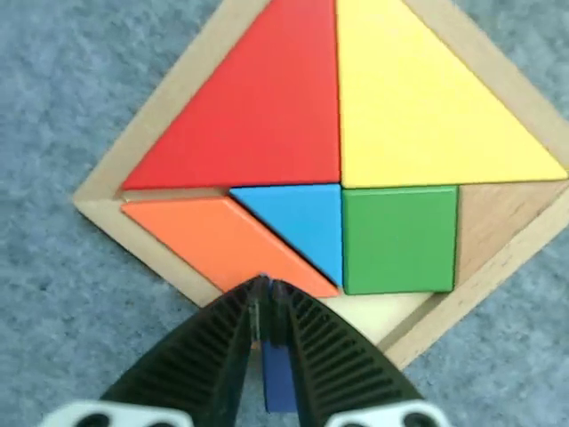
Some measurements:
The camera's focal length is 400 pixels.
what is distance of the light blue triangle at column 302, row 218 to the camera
12.5 cm
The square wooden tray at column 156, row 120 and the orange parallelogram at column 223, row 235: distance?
4.0 cm
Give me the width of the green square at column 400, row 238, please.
3.5 cm
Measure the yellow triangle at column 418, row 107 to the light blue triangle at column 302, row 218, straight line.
4.7 cm
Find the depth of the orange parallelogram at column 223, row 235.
12.8 cm
